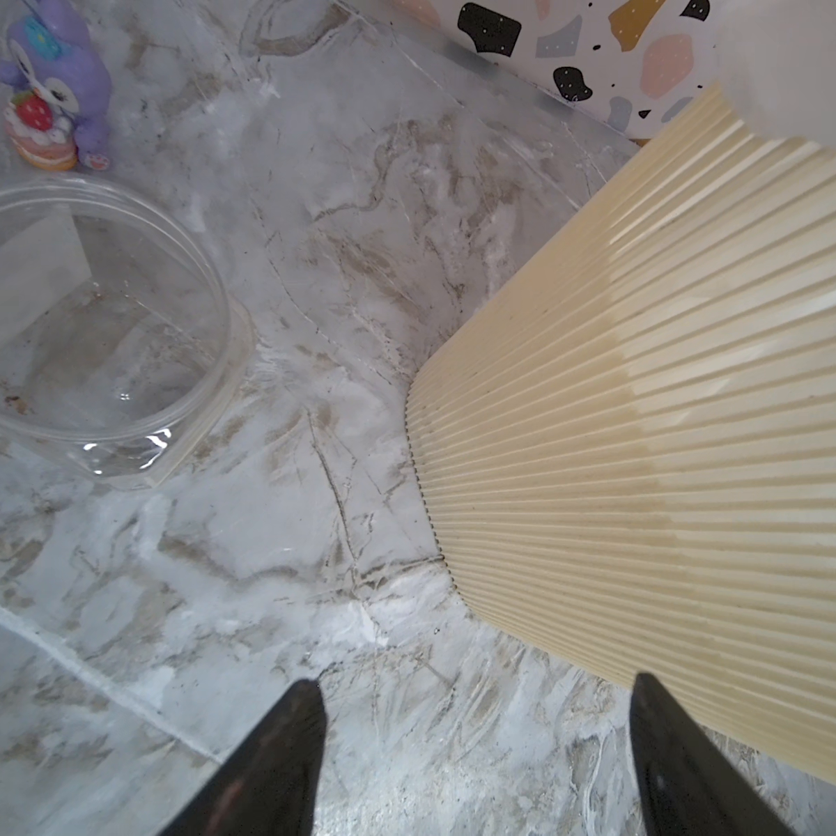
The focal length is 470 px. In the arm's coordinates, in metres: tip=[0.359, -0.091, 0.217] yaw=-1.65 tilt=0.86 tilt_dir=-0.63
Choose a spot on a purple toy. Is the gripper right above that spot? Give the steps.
Purple toy: at (53, 95)
Spot straight below the gripper: (289, 607)
Gap right in the picture ≈ -0.128 m
Gap up in the picture ≈ 0.218 m
Picture right, in the arm's axes = (cos(yaw), sin(yaw)) = (cos(-1.65), sin(-1.65)) = (-0.079, -0.997)
Picture up, in the arm's axes = (-sin(yaw), cos(yaw)) = (0.997, -0.079)
Move = gap right * picture right + gap up * picture up = -0.128 * (-0.079, -0.997) + 0.218 * (0.997, -0.079) = (0.227, 0.110) m
New position = tip + move = (0.359, -0.091) + (0.227, 0.110) = (0.586, 0.019) m
Distance to move = sqrt(0.227^2 + 0.110^2) = 0.252 m
Lined up (within 0.02 m)? 0.252 >= 0.02, so no
